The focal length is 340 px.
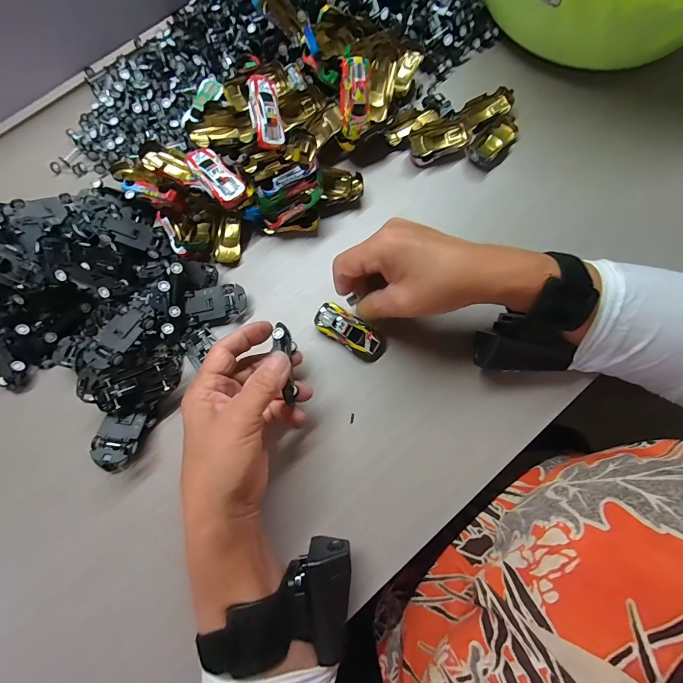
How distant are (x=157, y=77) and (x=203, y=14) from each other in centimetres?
8.7

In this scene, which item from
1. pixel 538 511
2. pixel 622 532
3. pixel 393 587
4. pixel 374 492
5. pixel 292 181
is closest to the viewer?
pixel 622 532

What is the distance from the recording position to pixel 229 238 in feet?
1.141

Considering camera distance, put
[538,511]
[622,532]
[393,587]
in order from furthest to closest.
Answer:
[393,587]
[538,511]
[622,532]

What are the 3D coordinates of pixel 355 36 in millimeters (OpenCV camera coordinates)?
(14, -314, 349)

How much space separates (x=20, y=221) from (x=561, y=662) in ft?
1.677

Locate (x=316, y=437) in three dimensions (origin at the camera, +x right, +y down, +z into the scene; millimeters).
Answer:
(-22, 83, 292)

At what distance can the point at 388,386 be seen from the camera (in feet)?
0.977

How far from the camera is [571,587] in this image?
0.188 m

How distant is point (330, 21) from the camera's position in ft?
1.103

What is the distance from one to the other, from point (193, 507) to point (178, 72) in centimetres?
45.7

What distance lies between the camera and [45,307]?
12.35 inches

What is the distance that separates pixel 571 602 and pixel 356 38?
0.494 metres

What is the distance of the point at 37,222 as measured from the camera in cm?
32.3

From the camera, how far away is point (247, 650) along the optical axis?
7.75 inches

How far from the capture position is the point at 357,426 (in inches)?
11.53

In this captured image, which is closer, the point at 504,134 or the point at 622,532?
the point at 622,532

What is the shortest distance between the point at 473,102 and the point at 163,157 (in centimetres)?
33.6

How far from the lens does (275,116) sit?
322 mm

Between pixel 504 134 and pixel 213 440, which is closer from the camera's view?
pixel 213 440

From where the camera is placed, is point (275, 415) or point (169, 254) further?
point (169, 254)

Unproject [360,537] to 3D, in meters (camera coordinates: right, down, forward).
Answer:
(0.015, 0.152, 0.263)
